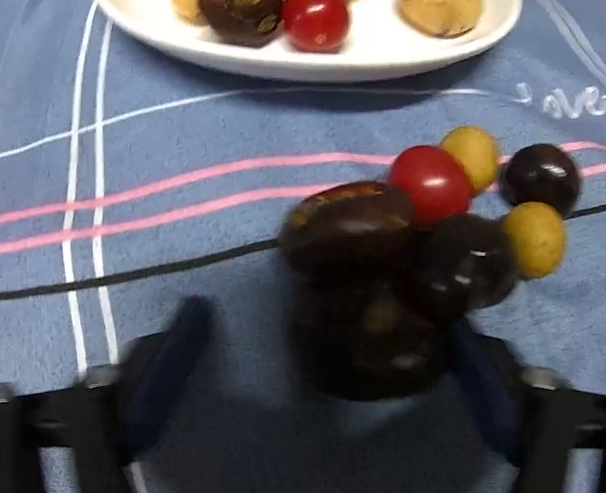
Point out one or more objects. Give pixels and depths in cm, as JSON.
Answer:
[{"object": "big dark fruit", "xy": [371, 341], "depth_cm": 10.4}]

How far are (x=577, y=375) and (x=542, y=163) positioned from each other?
0.088 m

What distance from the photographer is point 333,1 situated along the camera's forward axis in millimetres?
140

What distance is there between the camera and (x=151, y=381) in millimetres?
78

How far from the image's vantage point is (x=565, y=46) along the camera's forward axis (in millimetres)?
186

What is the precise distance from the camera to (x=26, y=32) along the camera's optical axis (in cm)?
16.4

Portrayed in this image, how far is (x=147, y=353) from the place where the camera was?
86 millimetres

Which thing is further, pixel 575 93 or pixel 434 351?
pixel 575 93

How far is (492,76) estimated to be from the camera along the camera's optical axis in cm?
17.5

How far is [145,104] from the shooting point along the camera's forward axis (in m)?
0.152

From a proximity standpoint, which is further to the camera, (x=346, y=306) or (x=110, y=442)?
(x=346, y=306)

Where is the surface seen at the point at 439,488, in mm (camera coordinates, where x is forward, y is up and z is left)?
(106, -84, -44)

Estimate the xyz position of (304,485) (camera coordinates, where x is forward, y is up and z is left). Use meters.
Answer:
(0.107, -0.078, 0.000)

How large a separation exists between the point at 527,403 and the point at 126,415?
0.086 meters

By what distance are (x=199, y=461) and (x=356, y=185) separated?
0.103 meters

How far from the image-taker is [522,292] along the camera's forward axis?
0.132m

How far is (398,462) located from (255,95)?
15.5cm
